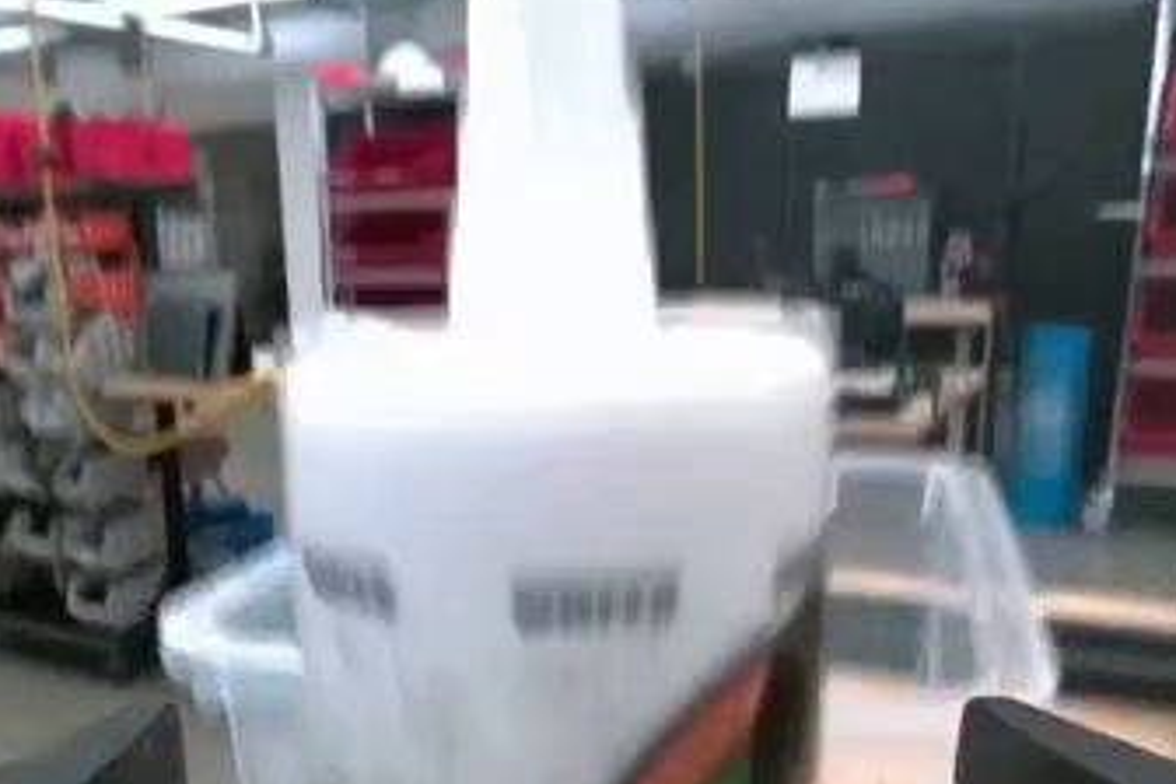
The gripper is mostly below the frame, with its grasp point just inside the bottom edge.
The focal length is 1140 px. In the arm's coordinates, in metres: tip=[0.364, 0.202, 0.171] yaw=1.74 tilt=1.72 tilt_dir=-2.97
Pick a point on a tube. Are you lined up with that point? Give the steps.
Tube: pixel (558, 691)
Spot straight below the gripper: (582, 757)
Offset right in the picture: about -0.003 m
Offset up in the picture: about -0.023 m, ignoring height (the point only appears above the landing spot because of the viewpoint)
Picture right, in the arm's axes = (cos(yaw), sin(yaw)) = (cos(1.74), sin(1.74)) = (-0.168, 0.986)
Picture up, in the arm's axes = (-sin(yaw), cos(yaw)) = (-0.986, -0.168)
Move = offset right * picture right + offset up * picture up = -0.003 * (-0.168, 0.986) + (-0.023) * (-0.986, -0.168) = (0.023, 0.001) m
New position = tip + move = (0.364, 0.202) + (0.023, 0.001) = (0.387, 0.203) m
Distance to move = sqrt(0.023^2 + 0.001^2) = 0.023 m
Lined up (within 0.02 m)? 0.023 >= 0.02, so no
